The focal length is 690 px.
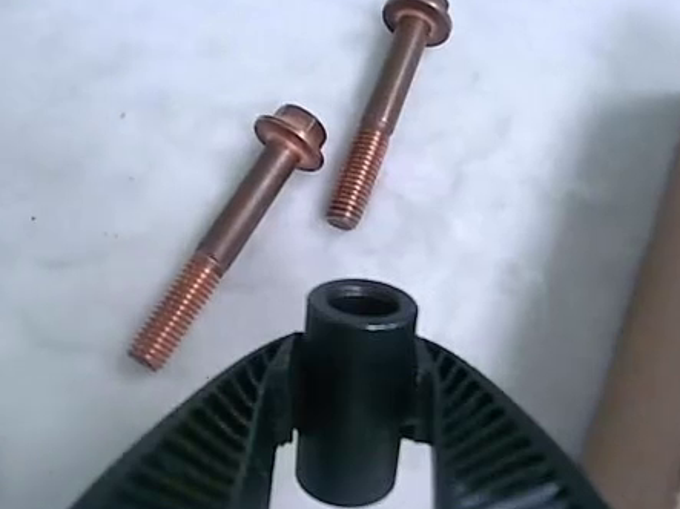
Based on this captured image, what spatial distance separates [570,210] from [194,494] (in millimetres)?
146

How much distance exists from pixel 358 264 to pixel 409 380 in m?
0.07

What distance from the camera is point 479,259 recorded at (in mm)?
191

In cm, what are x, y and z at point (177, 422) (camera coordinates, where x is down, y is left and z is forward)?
(2.5, 2.4, 10.5)

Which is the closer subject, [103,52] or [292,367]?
[292,367]

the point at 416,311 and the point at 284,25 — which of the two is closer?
the point at 416,311

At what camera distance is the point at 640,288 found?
0.19m

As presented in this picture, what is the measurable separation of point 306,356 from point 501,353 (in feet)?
0.25

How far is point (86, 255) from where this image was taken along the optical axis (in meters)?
0.18

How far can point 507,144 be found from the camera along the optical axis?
8.15 inches

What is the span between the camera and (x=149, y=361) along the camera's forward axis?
16.5 cm

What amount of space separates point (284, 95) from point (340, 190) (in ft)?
0.12

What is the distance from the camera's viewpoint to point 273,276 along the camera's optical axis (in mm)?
183

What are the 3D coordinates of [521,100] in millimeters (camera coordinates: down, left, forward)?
(-48, -57, 214)

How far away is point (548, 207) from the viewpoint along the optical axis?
0.656ft

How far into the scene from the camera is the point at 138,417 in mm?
166

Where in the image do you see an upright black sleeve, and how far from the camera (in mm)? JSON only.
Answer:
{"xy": [356, 394], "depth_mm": 118}

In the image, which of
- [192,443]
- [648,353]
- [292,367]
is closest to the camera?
[192,443]
